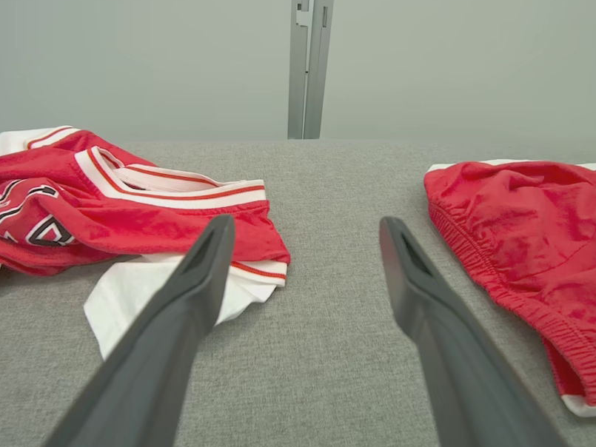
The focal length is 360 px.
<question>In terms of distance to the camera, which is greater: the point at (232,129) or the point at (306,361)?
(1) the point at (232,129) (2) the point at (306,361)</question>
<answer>(1) the point at (232,129)</answer>
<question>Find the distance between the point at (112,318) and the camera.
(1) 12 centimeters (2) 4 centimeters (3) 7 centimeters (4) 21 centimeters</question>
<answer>(4) 21 centimeters</answer>
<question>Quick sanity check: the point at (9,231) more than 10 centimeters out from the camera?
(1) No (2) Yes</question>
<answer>(2) Yes</answer>
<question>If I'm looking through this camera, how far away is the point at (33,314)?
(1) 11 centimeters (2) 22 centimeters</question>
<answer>(2) 22 centimeters</answer>
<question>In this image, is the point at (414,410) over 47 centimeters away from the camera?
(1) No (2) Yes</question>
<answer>(1) No</answer>
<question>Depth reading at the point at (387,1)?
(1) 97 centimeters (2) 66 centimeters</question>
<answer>(2) 66 centimeters</answer>
